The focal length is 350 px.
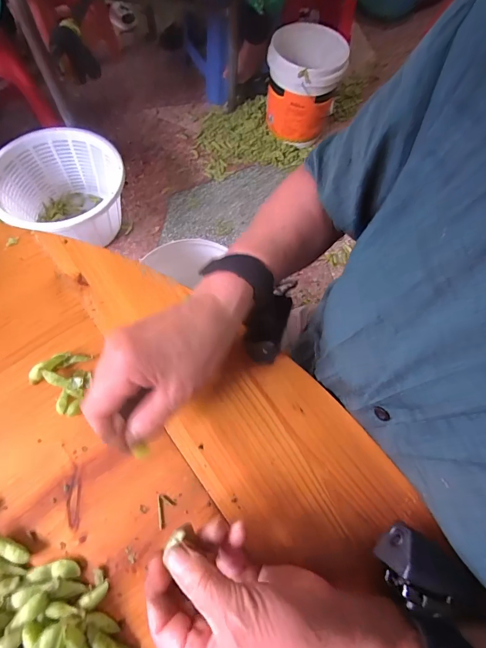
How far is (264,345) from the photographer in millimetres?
300

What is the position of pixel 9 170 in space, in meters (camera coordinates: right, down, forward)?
(-0.757, -0.499, 1.110)

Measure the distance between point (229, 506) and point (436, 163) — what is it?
0.28m

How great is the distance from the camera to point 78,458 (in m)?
0.29

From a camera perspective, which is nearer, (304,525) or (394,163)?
(394,163)

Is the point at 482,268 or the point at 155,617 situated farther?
the point at 155,617

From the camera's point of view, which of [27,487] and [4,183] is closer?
[27,487]

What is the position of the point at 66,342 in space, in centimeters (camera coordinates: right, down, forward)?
(-16.5, 1.7, 32.3)

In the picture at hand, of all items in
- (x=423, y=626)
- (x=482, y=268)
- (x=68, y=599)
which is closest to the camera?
(x=482, y=268)

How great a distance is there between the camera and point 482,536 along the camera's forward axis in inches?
8.46

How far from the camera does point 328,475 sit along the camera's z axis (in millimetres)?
302

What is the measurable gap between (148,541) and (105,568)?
3.4cm

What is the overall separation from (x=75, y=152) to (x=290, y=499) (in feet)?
4.27

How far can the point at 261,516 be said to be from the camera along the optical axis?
27.9 cm

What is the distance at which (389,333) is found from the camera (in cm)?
23.7

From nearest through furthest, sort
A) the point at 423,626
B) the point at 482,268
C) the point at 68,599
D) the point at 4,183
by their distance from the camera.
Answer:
1. the point at 482,268
2. the point at 423,626
3. the point at 68,599
4. the point at 4,183

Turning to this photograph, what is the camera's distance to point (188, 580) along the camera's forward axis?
8.38 inches

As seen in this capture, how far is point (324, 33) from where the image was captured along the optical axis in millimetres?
1409

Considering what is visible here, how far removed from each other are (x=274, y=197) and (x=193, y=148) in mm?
1312

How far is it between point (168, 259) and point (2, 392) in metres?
0.57

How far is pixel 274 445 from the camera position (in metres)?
0.30

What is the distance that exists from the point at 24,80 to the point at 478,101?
141.7 cm

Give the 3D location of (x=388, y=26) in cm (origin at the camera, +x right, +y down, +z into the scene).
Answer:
(91.7, -187.9, 214.8)
